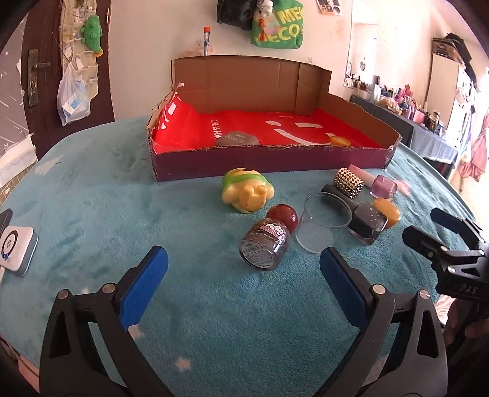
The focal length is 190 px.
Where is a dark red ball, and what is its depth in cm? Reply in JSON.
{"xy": [282, 213], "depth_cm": 14.3}
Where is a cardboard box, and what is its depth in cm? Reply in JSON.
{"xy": [218, 83], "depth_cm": 35.6}
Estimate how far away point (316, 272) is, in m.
0.123
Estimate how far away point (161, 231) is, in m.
0.144
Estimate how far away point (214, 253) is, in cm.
13.3
